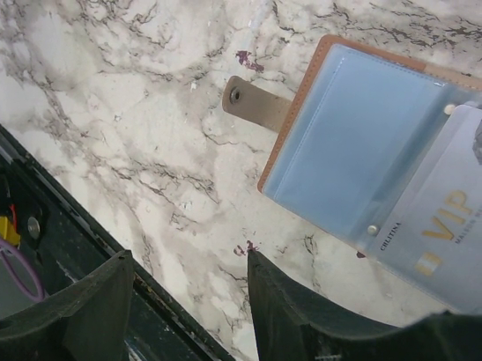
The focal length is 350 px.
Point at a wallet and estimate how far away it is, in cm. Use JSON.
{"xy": [377, 129], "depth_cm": 18.4}
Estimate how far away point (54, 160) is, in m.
0.410
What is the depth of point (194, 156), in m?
0.278
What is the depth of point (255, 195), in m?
0.250
